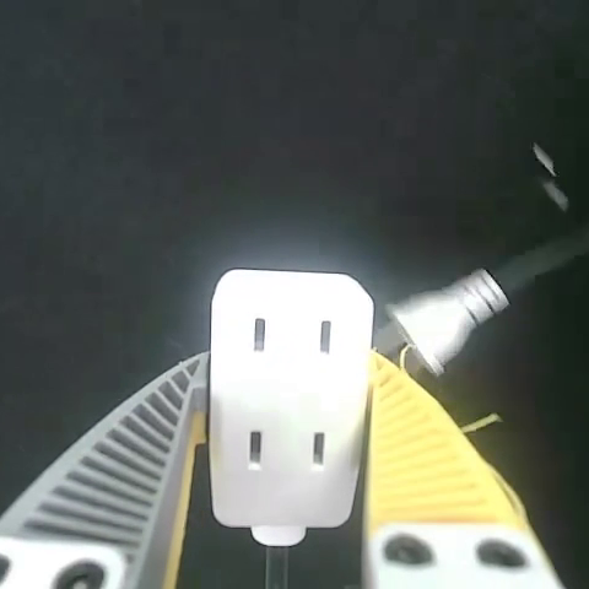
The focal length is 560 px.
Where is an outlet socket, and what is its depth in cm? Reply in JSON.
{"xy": [290, 411], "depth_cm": 11.7}
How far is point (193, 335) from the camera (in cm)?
20.7
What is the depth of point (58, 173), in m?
0.19
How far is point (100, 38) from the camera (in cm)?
17.4
